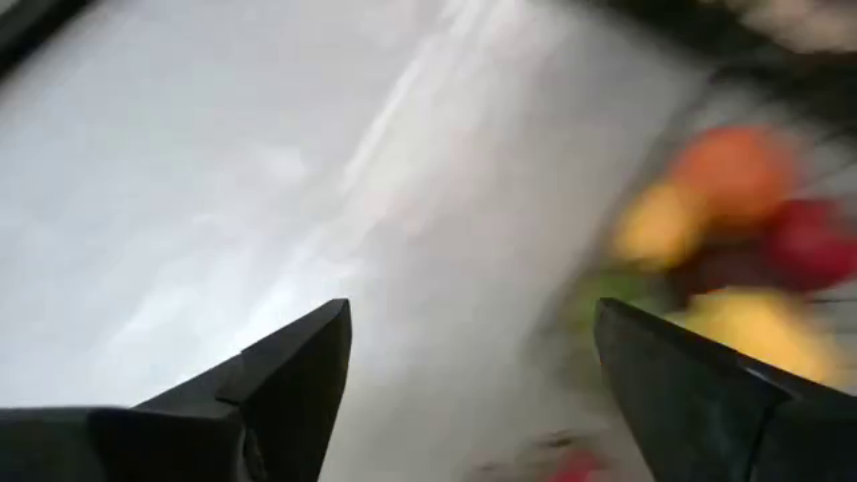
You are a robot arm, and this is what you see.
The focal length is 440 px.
**Question:** Tell me how wide the yellow fruit near [662, 222] is.
**Answer:** I'd put it at 4.8 centimetres.

